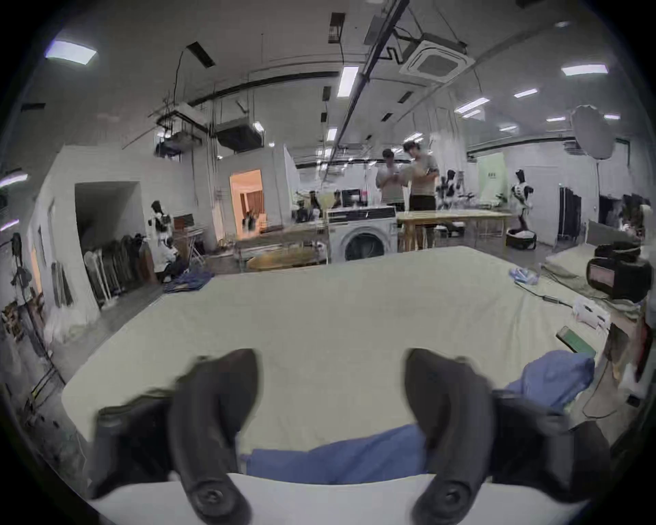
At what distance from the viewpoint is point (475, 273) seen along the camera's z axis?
2.465 ft

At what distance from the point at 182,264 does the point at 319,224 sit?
2981 mm

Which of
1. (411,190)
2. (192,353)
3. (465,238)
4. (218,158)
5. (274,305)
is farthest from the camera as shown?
(218,158)

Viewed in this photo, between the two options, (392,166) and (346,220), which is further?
(392,166)

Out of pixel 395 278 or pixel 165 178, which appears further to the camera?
pixel 165 178

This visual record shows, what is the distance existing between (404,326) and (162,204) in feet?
19.290

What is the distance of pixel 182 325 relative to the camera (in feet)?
1.849

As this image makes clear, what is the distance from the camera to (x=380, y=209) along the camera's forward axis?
1.529m

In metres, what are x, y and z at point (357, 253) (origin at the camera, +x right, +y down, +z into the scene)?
(0.245, -0.079, 1.649)

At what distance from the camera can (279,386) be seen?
0.345 metres

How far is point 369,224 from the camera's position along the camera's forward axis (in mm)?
1547

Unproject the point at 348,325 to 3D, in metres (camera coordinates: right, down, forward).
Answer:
(0.058, 0.182, 0.543)

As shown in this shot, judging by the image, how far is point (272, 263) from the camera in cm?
179.4

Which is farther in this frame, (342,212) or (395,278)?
(342,212)

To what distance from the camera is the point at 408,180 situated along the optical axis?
8.267 ft

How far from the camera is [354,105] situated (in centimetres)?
417.6

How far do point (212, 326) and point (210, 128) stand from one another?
6299 mm

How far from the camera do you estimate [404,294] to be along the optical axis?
68.0cm

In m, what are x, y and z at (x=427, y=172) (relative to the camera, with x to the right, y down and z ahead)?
(1.311, -1.205, 2.185)

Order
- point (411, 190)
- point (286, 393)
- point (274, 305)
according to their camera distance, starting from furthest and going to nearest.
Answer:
1. point (411, 190)
2. point (274, 305)
3. point (286, 393)

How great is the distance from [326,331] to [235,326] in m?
0.299

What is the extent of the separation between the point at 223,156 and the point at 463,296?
737.7 cm

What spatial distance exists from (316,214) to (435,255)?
2.183 meters
